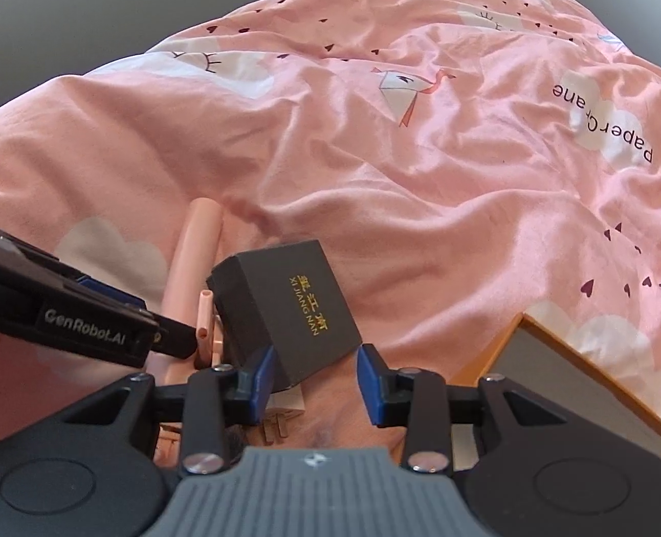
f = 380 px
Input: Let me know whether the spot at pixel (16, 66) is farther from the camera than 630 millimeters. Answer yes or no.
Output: yes
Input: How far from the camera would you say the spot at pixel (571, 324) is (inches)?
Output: 9.3
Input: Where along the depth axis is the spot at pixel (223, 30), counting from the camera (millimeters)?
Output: 406
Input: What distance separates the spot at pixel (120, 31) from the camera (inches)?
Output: 40.2
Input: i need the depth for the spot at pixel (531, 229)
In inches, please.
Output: 10.6
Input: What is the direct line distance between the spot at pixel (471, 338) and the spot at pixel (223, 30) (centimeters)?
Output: 44.6
